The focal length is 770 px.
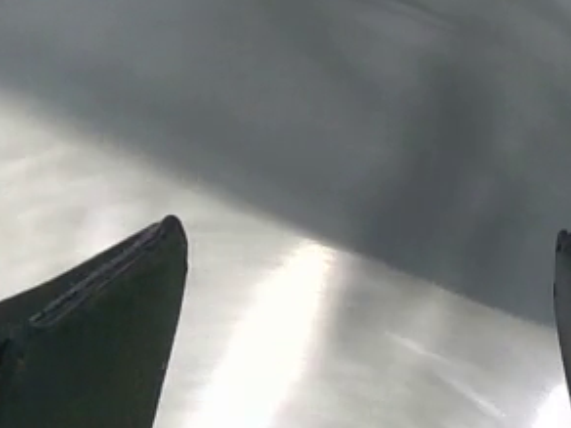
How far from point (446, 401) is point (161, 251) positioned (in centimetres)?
16.3

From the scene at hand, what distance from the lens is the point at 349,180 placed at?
0.279 metres

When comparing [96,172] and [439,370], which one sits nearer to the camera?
[439,370]

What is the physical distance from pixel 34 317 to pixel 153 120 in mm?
197

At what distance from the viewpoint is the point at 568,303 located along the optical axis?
136mm

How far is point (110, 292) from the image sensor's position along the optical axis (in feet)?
0.389

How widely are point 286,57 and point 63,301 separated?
0.626ft

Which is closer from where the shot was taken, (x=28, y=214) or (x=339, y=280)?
(x=339, y=280)

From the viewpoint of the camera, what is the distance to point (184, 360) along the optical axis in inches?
11.40

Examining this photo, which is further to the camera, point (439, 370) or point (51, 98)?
point (51, 98)

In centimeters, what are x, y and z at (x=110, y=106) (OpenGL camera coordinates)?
(-6.5, 4.1, -29.7)

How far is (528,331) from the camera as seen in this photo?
26.6cm

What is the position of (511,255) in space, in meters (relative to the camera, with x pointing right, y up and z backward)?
(0.081, -0.015, -0.268)

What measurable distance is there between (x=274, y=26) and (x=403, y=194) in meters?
0.079

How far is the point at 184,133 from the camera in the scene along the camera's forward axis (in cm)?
29.1

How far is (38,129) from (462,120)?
0.159m

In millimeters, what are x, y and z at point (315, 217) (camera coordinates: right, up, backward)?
(12, -1, -281)

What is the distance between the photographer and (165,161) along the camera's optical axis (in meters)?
0.292

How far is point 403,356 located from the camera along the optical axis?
27.4 cm

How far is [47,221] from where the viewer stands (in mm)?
301
